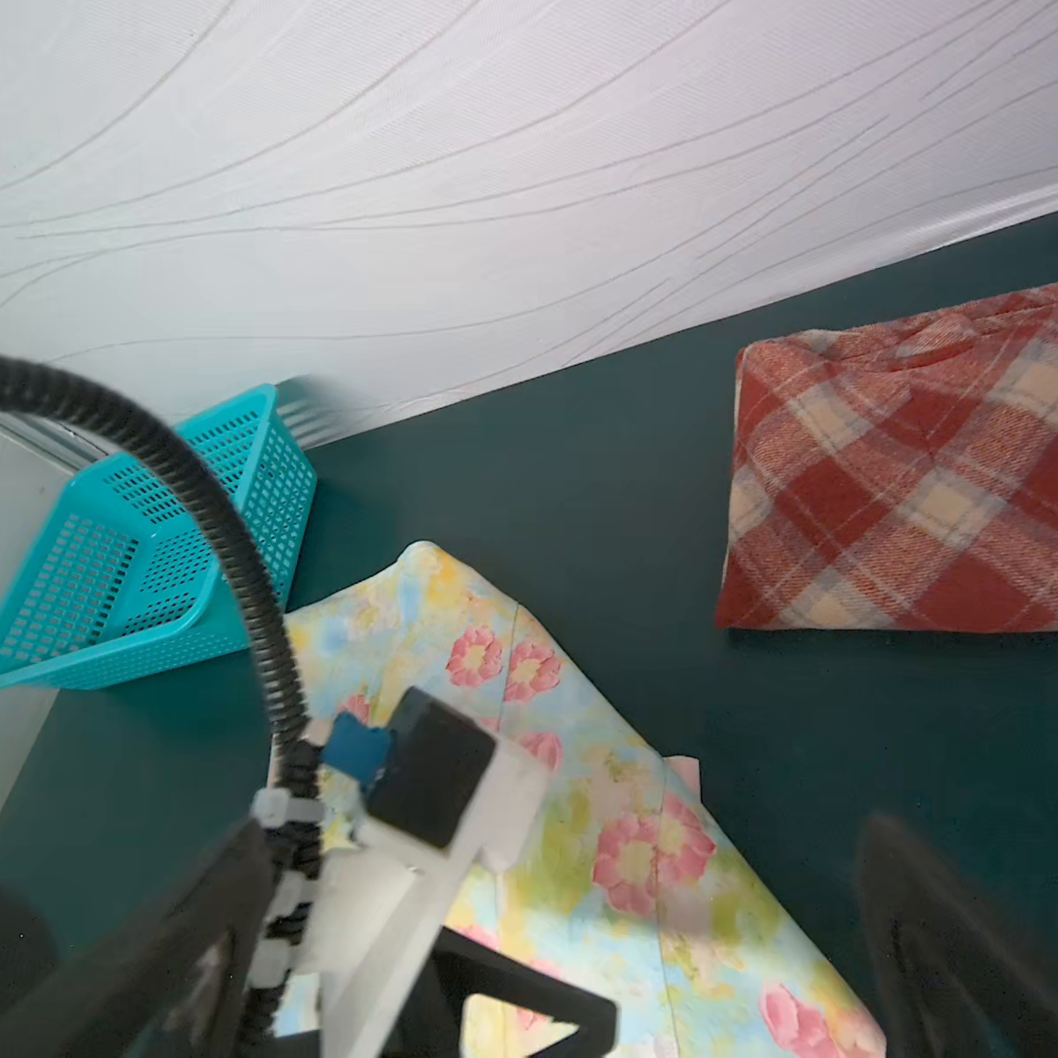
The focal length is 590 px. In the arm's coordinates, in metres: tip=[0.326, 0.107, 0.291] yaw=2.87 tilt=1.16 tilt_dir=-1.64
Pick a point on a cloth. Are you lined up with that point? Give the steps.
Cloth: at (992, 472)
Going straight down, the gripper lands at: (780, 945)
Error right in the image ≈ 0.166 m
Error up in the image ≈ 0.204 m
Image right, in the arm's axes = (cos(yaw), sin(yaw)) = (cos(2.87), sin(2.87)) = (-0.963, 0.268)
Image up, in the arm's axes = (-sin(yaw), cos(yaw)) = (-0.268, -0.963)
Move = error right * image right + error up * image up = 0.166 * (-0.963, 0.268) + 0.204 * (-0.268, -0.963) = (-0.215, -0.152) m
Goal = tip + move = (0.326, 0.107) + (-0.215, -0.152) = (0.111, -0.045) m
Length of the move = sqrt((-0.215)^2 + (-0.152)^2) = 0.263 m
Lined up (within 0.02 m)? 0.263 >= 0.02, so no
